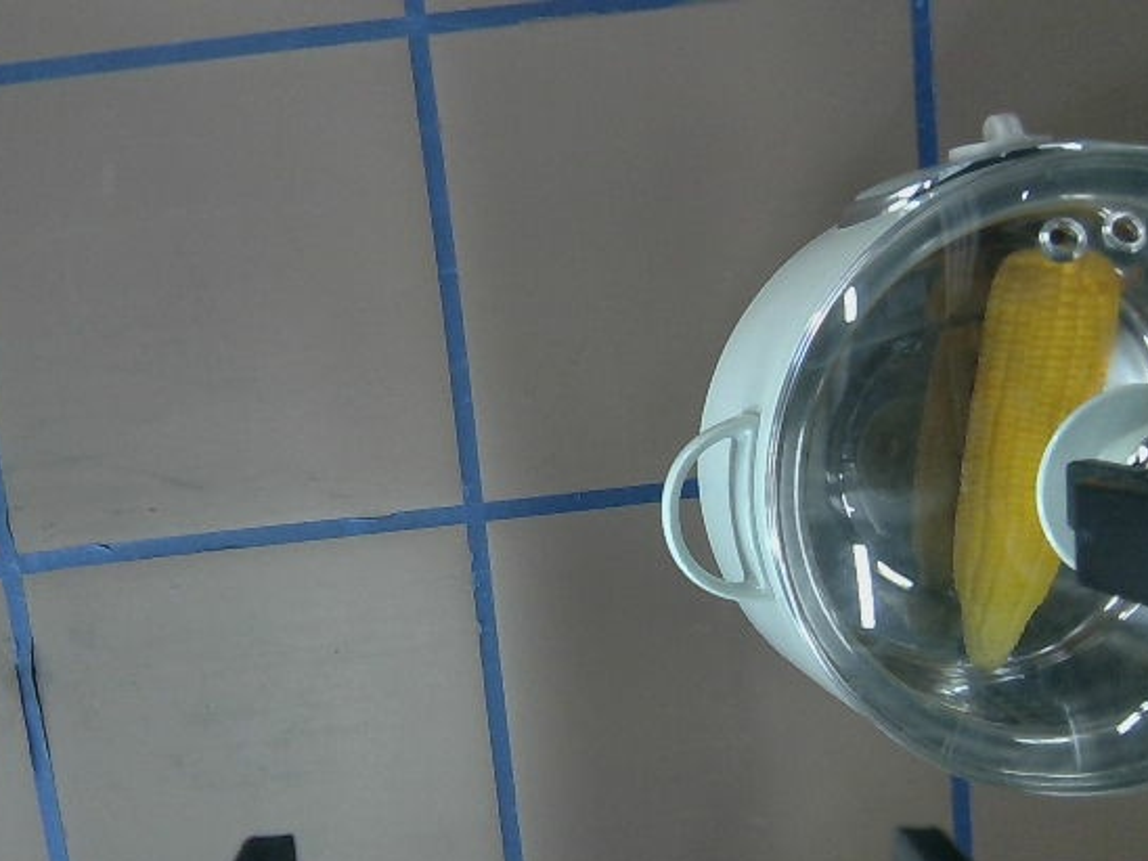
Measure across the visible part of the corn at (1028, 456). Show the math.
True size ≈ 17.4 cm
Opposite edges: (995, 667), (1060, 262)
Size in pixels = √((1060 - 995)² + (667 - 262)²) = 410 px
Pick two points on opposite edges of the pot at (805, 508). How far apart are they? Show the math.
True size ≈ 22.2 cm
Opposite edges: (918, 172), (918, 753)
Size in pixels = 753 - 172 = 581 px
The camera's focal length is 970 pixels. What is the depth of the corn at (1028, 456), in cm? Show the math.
Depth = focal length · true size / size in pixels = 970 · 17.4 / 410 = 41.2 cm
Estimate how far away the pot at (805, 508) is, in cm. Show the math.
Depth = focal length · true size / size in pixels = 970 · 22.2 / 581 = 37.1 cm
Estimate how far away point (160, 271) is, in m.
0.48
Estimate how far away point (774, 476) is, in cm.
35.8
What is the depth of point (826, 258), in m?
0.39
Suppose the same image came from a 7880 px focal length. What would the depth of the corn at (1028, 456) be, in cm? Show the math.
Depth = focal length · true size / size in pixels = 7880 · 17.4 / 410 = 334.4 cm
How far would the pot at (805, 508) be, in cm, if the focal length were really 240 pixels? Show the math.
Depth = focal length · true size / size in pixels = 240 · 22.2 / 581 = 9.2 cm
